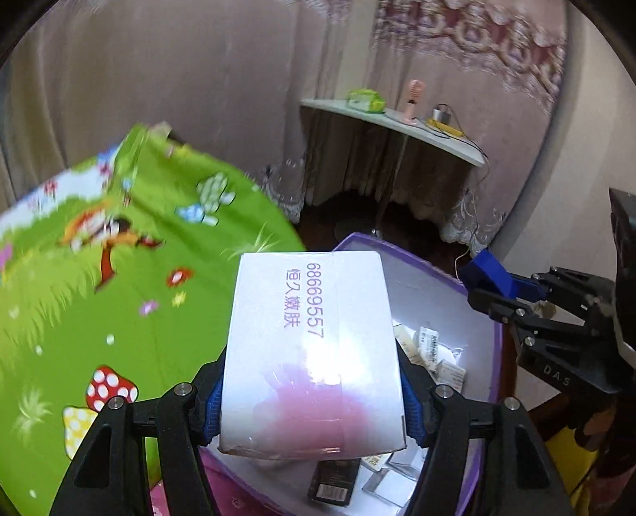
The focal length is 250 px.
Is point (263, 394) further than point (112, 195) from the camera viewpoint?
No

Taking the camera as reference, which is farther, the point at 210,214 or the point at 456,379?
the point at 210,214

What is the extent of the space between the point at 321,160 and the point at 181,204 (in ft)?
3.326

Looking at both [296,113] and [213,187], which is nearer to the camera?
[213,187]

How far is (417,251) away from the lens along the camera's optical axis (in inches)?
53.15

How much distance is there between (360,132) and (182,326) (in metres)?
1.493

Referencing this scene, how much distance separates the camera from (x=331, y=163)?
51.95 inches

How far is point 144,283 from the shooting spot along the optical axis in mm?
232

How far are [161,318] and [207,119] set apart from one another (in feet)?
1.997

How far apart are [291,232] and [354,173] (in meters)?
1.384

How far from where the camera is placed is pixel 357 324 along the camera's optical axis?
3.72 inches

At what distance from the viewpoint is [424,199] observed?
1.440 meters

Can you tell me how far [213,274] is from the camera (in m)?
0.257

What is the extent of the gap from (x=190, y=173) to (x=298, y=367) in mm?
344

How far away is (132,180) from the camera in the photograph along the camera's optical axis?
343 millimetres

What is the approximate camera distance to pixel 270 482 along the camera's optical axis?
17.3cm

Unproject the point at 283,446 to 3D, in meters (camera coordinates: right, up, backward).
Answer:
(-0.011, -0.063, -0.066)

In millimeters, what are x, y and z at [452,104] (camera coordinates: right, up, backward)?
(702, 819, -995)

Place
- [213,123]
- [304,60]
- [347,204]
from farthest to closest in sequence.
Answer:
[347,204] > [304,60] > [213,123]

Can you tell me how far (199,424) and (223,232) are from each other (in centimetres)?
27.3

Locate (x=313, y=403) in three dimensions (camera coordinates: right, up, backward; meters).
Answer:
(-0.001, -0.050, -0.076)

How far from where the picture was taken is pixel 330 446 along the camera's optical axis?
6.6 cm

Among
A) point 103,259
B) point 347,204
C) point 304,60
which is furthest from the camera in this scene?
point 347,204
